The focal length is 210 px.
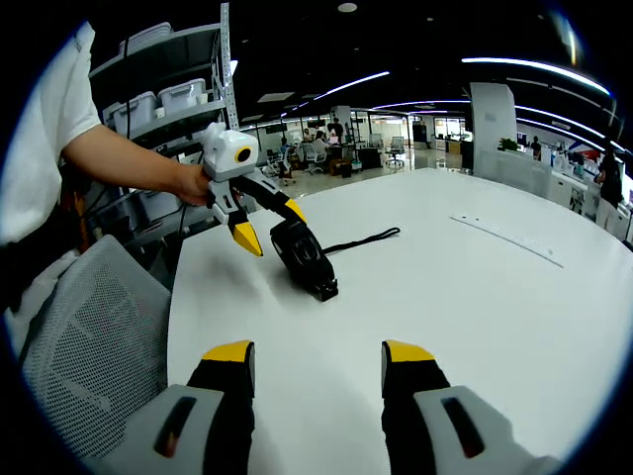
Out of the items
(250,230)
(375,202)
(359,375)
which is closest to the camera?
(359,375)

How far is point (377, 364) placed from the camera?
0.167 m

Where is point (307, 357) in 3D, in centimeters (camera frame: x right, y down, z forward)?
(-1.3, 11.2, 18.5)

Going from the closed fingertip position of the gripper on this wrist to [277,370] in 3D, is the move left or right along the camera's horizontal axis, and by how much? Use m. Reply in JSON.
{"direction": "left", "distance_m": 0.046}

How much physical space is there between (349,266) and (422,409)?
271 millimetres

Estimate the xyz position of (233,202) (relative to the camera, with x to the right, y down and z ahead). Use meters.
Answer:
(-0.126, -0.061, 0.282)

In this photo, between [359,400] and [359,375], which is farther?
[359,375]

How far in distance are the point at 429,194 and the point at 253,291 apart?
22.47 inches

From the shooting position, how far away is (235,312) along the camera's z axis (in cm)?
25.3

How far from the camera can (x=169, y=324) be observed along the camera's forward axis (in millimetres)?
234

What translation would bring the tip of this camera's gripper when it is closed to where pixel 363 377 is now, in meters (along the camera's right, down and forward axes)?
(0.034, 0.057, 0.032)

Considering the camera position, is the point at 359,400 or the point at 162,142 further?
the point at 162,142

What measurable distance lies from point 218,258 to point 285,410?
0.337 metres

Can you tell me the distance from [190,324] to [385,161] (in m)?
5.420

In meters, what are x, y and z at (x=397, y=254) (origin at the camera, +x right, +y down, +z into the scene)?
(0.123, 0.017, 0.321)

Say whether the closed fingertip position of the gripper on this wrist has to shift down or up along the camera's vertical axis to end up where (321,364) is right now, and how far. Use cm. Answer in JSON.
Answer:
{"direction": "down", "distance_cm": 5.3}

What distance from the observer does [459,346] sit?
158 millimetres

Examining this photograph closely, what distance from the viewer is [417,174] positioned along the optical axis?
0.849m

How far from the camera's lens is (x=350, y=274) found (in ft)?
0.969

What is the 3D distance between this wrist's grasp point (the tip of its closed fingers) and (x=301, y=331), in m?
0.102

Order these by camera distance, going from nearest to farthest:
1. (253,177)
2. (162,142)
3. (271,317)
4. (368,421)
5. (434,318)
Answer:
(368,421) → (434,318) → (271,317) → (253,177) → (162,142)

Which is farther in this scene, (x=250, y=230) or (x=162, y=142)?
(x=162, y=142)

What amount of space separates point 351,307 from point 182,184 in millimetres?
318

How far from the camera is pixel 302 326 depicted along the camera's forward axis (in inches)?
8.79

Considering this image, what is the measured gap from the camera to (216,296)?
11.32 inches

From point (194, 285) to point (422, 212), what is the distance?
1.685ft

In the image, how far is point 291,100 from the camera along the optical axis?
4880mm
